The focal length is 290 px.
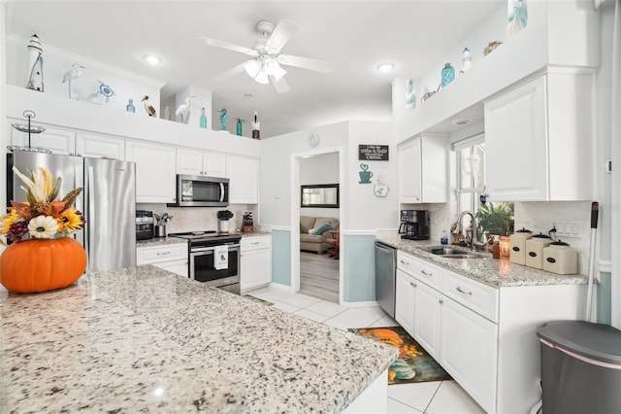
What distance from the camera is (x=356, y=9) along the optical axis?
2.52 metres

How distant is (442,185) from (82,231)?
3.78 m

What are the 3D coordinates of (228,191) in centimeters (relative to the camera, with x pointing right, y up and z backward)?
(-125, 23, -439)

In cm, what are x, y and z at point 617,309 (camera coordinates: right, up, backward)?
(165, -55, -154)

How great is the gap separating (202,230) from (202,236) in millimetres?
587

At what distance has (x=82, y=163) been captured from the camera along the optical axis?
2.69 meters

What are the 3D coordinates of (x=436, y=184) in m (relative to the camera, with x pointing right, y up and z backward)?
(1.47, 0.27, -3.37)

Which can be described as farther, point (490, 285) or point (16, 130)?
point (16, 130)

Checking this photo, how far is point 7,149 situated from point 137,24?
1634mm

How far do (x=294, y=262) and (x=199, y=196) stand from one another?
171 cm

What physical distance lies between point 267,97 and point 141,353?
439 cm

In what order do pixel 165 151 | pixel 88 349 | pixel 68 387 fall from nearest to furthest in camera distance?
pixel 68 387
pixel 88 349
pixel 165 151

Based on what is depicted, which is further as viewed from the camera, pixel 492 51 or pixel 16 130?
pixel 16 130

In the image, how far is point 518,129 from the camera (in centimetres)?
195

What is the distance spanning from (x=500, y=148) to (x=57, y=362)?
255 cm

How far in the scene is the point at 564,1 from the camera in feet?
5.53

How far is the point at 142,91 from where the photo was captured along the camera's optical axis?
3848mm

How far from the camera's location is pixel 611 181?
160cm

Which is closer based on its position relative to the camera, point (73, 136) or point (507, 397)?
point (507, 397)

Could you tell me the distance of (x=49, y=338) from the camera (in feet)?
2.52

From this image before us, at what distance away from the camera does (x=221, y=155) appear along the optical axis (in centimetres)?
439

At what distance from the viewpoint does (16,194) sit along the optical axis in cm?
241

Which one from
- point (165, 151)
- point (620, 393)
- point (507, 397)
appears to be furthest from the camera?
point (165, 151)
